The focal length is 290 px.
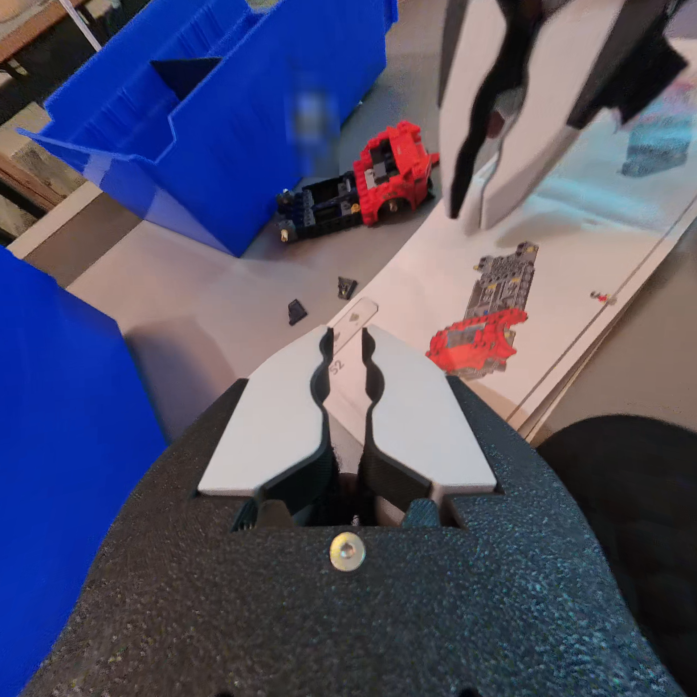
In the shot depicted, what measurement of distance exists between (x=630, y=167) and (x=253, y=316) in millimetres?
273

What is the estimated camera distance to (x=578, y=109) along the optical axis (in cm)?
11.7

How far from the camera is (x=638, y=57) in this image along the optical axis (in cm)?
10.7

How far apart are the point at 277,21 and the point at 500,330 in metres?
0.247

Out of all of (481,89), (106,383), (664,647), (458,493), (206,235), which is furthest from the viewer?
(206,235)

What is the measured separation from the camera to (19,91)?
102.1cm

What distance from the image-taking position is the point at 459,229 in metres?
0.201

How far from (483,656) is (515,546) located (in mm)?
20

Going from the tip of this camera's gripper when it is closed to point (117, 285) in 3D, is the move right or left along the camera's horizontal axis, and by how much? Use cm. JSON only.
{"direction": "left", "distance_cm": 23.3}

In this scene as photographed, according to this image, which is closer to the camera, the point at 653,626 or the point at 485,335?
the point at 653,626

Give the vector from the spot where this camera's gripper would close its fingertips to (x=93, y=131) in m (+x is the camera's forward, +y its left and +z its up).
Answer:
(0.142, 0.250, 0.203)

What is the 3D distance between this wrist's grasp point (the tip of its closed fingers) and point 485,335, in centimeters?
8.3

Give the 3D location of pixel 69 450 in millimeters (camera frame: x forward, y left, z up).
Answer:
(126, 121, -44)

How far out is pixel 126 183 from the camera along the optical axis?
221mm

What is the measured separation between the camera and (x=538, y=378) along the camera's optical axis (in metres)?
0.151

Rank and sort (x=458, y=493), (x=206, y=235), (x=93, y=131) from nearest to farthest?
(x=458, y=493) → (x=206, y=235) → (x=93, y=131)

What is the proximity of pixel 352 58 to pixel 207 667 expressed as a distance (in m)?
0.378

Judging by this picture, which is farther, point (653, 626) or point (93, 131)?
point (93, 131)

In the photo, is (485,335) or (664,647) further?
(485,335)

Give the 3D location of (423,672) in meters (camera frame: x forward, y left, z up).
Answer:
(0.038, -0.010, -0.042)

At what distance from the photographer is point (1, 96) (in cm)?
100.3

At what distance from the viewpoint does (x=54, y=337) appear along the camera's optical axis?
16.9 cm

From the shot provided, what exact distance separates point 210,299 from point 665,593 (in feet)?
0.978

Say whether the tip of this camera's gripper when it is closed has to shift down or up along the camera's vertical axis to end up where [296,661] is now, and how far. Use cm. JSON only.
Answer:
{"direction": "down", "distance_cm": 5.1}

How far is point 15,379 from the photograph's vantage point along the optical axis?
0.127 meters

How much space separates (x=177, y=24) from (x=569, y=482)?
513 millimetres

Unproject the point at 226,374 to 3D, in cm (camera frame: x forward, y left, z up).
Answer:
(21.2, 8.8, -1.9)
